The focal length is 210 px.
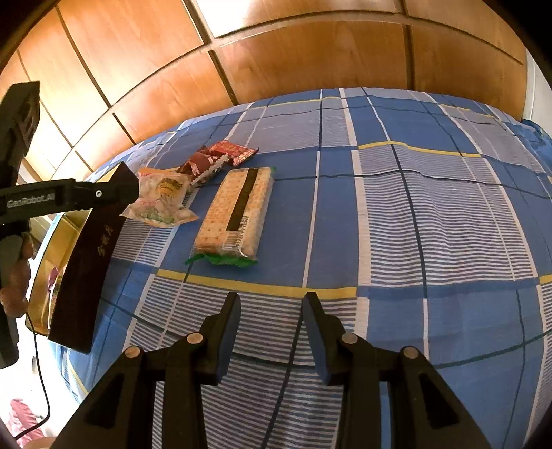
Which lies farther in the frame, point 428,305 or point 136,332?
point 136,332

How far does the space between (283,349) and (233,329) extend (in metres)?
0.04

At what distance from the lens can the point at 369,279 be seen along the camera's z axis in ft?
0.40

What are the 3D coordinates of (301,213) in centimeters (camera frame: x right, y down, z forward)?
(2.4, -2.2, 16.7)

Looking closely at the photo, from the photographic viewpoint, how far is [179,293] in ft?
0.50

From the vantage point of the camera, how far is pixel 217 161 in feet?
0.71

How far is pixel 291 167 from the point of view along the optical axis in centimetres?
20.4

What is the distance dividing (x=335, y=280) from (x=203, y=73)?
0.49m

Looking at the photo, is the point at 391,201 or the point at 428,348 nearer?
the point at 428,348

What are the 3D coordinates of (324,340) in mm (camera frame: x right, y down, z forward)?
(21, 39, 76)

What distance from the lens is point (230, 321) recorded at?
3.61 inches

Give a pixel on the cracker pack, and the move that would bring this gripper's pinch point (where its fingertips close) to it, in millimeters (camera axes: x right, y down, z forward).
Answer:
(235, 214), offset (-29, -57, 33)

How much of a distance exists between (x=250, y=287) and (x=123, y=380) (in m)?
0.10

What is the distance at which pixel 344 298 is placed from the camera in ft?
0.39

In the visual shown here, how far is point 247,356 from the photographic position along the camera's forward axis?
11.3cm

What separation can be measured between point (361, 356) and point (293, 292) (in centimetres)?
7.1

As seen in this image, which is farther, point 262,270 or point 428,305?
point 262,270

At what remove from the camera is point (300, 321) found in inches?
4.69
